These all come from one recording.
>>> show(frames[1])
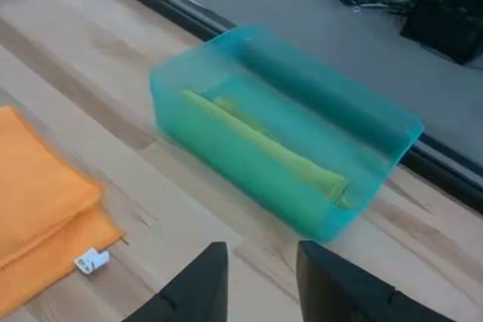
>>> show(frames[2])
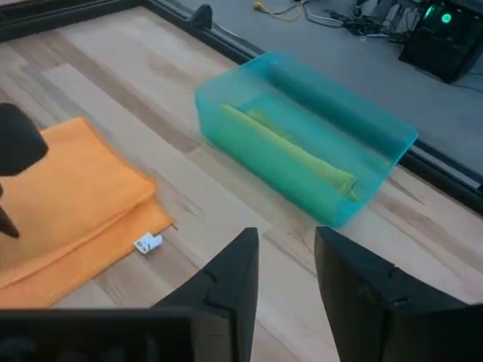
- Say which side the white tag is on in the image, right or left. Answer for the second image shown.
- Left
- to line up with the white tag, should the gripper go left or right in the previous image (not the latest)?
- Left
